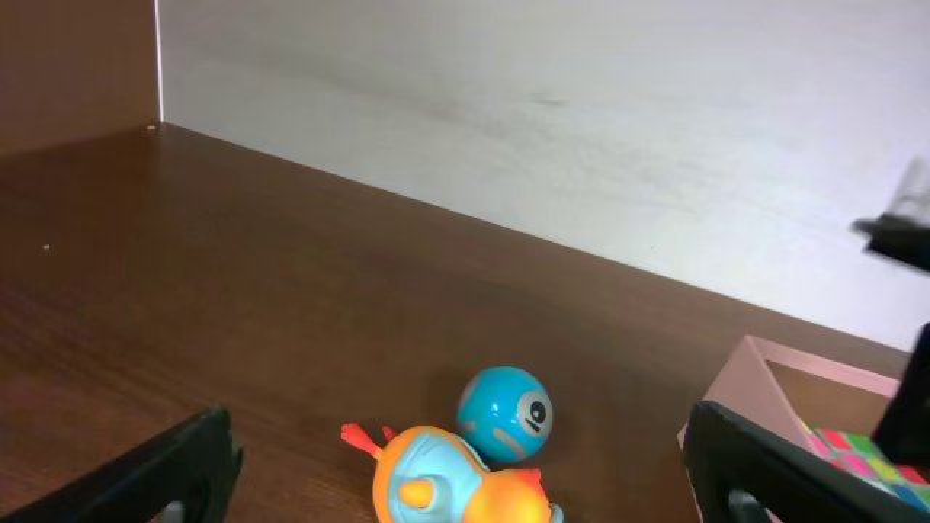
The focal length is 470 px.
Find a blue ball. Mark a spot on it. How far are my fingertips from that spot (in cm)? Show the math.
Where the fingertips would meet: at (462, 429), depth: about 9.5 cm
Blue ball: at (504, 406), depth: about 27.2 cm
Ahead = object depth - fingertip depth = 27.2 - 9.5 = 17.7 cm
Right of the fingertips: about 2.3 cm
Down from the fingertips: about 4.9 cm
Distance = sqrt(ahead^2 + right^2 + down^2) = sqrt(17.7^2 + 2.3^2 + 4.9^2) = 18.5 cm
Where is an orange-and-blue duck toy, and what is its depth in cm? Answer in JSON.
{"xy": [438, 487], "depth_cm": 22.0}
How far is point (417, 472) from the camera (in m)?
0.223
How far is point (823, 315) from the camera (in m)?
0.591
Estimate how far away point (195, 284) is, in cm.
38.3
